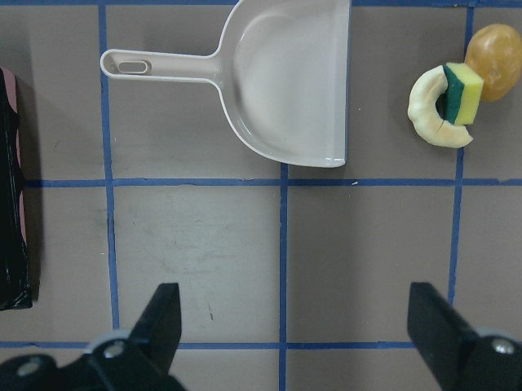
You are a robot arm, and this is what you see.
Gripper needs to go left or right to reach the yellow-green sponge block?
Right.
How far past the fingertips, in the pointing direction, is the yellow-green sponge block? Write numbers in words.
Thirty-two centimetres.
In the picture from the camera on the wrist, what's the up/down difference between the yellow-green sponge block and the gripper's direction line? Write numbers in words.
Eleven centimetres up.
